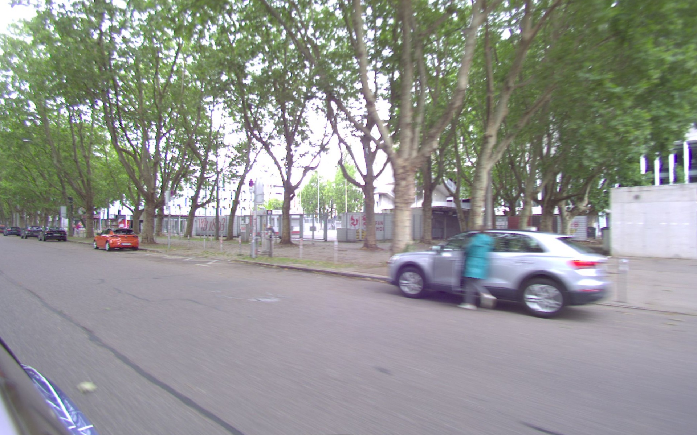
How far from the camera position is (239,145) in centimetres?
4108

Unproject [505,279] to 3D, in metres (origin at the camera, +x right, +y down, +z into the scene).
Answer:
(3.05, 1.16, 6.83)

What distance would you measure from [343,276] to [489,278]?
603 cm

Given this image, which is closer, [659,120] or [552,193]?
[659,120]

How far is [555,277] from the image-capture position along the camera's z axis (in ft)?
21.3

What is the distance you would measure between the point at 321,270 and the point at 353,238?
18381mm

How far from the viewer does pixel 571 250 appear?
6.36 meters

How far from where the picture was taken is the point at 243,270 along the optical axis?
1341 cm

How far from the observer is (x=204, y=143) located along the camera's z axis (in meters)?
42.8

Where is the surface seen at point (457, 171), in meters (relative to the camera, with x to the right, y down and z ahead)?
(10.69, -4.05, 33.86)

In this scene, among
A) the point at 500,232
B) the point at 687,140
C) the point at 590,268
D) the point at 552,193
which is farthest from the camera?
the point at 552,193

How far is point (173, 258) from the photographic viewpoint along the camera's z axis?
18.6 meters

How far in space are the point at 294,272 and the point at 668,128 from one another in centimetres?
2111

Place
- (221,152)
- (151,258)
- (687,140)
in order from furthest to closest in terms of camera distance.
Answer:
(221,152)
(687,140)
(151,258)

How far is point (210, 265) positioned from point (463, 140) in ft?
103

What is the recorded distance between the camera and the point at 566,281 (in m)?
6.29

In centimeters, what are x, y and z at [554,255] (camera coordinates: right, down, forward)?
(376, 69, 644)

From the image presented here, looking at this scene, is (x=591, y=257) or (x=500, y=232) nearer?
(x=591, y=257)

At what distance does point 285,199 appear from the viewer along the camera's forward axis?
27.5 metres

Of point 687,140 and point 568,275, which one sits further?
point 687,140

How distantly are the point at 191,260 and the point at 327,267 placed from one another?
7.46 meters

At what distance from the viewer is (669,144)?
71.3 feet

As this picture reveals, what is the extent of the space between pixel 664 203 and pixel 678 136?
5006 millimetres
